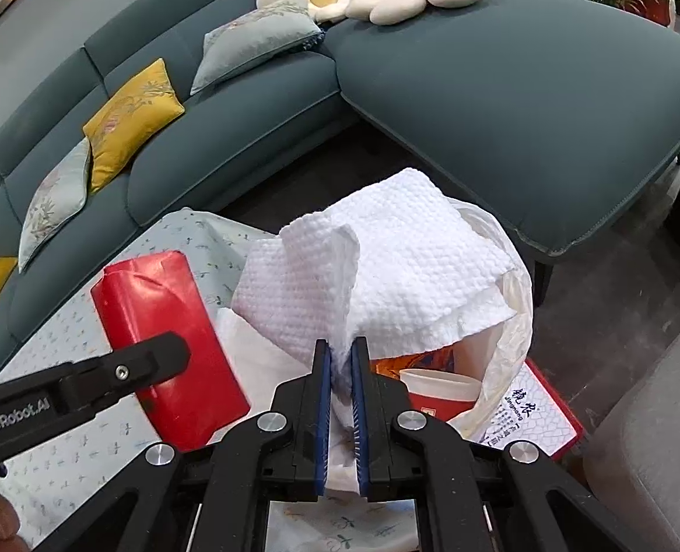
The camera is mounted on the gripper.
Question: I'd like to know which is nearer the camera: the red packet at (x=176, y=298) or the point at (x=62, y=269). Use a full sentence.
Answer: Depth-wise, of the red packet at (x=176, y=298) and the point at (x=62, y=269), the nearer is the red packet at (x=176, y=298).

Question: From where the camera stands, is the white paper towel at (x=399, y=267) or the point at (x=571, y=152) closer? Use a full sentence.
Answer: Looking at the white paper towel at (x=399, y=267) and the point at (x=571, y=152), what sits nearer the lens is the white paper towel at (x=399, y=267).

Question: Given 100 cm, is the point at (x=605, y=404) nearer the camera than that? Answer yes or no.
Answer: yes

